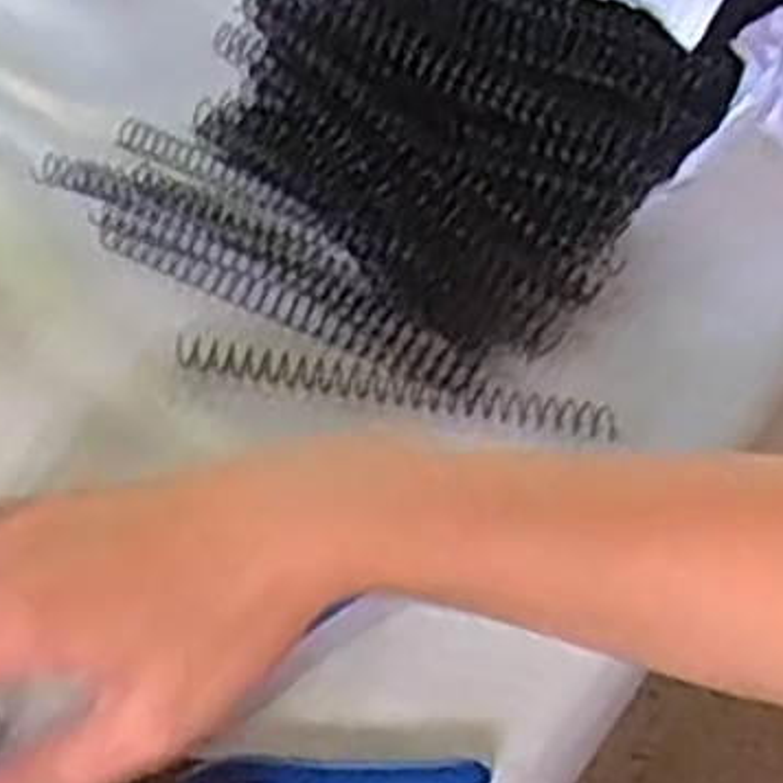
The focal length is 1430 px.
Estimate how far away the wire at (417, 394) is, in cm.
51.7
